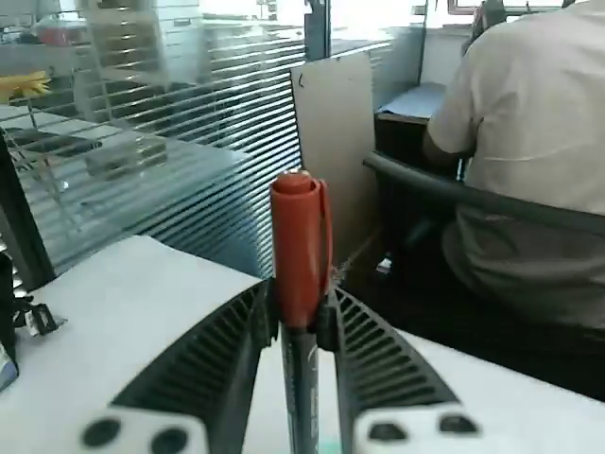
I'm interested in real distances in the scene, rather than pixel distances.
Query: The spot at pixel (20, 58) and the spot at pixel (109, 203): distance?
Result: Close to 25cm.
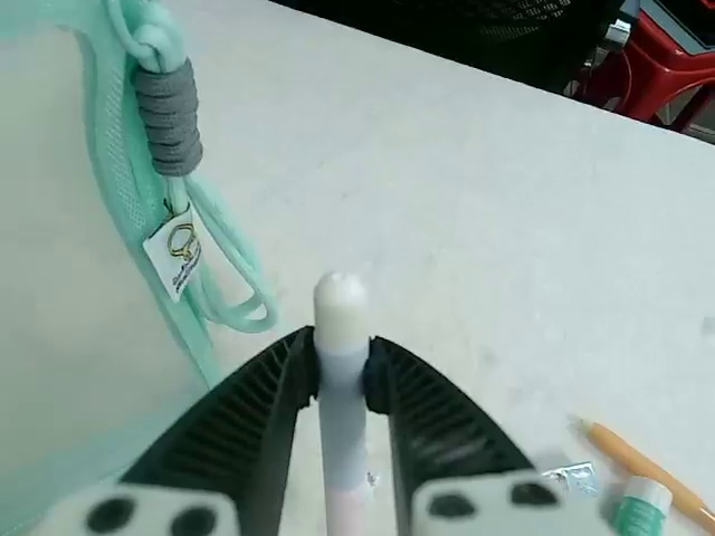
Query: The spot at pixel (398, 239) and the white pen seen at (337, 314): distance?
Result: Close to 20cm.
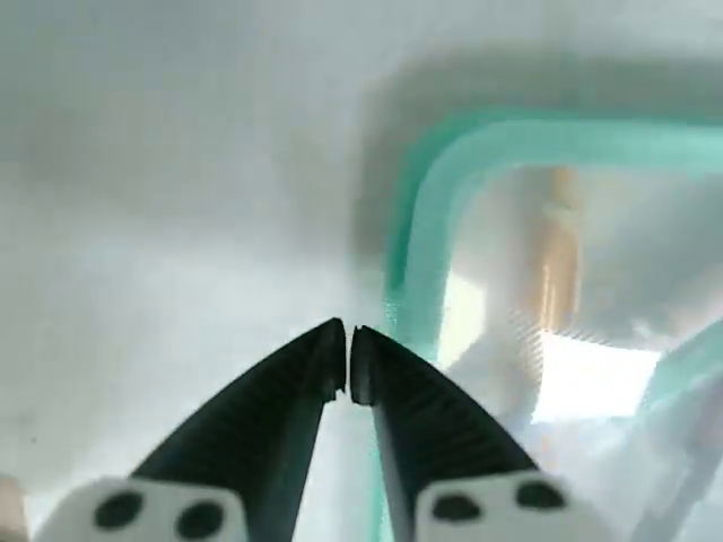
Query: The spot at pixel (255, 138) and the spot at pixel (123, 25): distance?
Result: Close to 4cm.
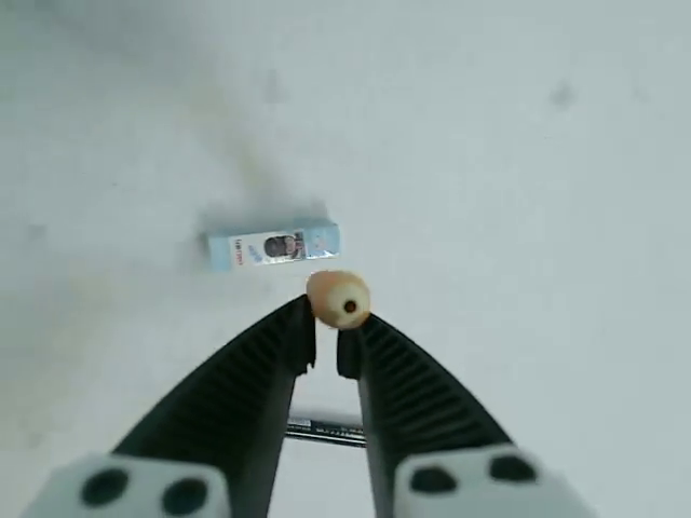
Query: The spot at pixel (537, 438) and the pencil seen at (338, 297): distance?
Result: Close to 24cm.
